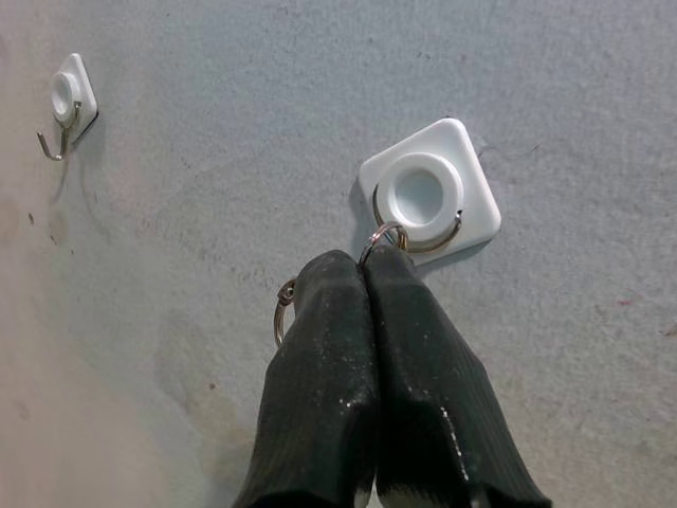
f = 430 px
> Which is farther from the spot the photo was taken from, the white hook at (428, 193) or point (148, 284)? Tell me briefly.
Point (148, 284) is farther.
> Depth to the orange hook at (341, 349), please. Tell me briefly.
I can't spot any orange hook.
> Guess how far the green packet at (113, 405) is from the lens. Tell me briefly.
The camera can't see the green packet from here.
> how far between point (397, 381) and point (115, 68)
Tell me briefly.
Around 9.4 in.
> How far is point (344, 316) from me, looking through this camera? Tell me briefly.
Roughly 2.6 in.
